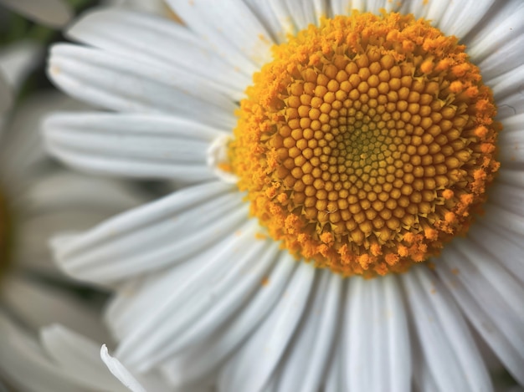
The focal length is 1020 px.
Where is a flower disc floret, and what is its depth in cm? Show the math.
Location: (367, 143)
Opposite edges: (264, 226), (467, 58)
Span in pixels = √((467 - 264)² + (226 - 58)²) = 264 px
Actual span ≈ 1.5 cm
Depth = focal length × actual span / span in pixels = 1020 × 1.5 / 264 = 5.8 cm
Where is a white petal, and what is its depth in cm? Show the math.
Location: (153, 234)
Opposite edges: (61, 266), (245, 204)
Span in pixels = √((245 - 61)² + (266 - 204)²) = 194 px
Actual span ≈ 1.2 cm
Depth = focal length × actual span / span in pixels = 1020 × 1.2 / 194 = 6.3 cm
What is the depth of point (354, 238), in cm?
5.9
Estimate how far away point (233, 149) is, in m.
0.062
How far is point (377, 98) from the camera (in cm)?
5.7
